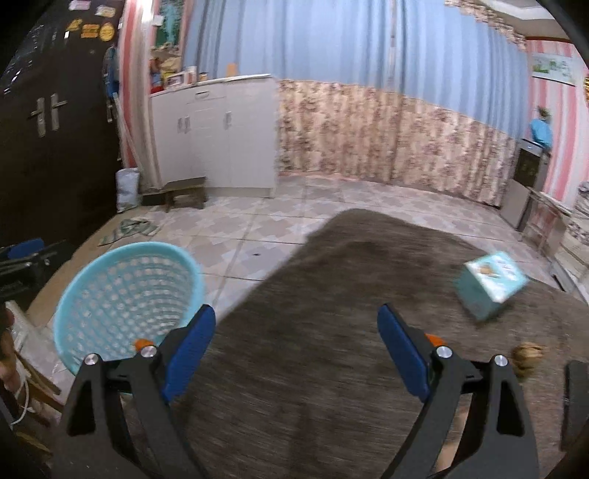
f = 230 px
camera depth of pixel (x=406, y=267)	11.5 inches
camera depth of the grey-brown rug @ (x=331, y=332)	8.4 inches
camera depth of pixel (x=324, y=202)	67.0 inches
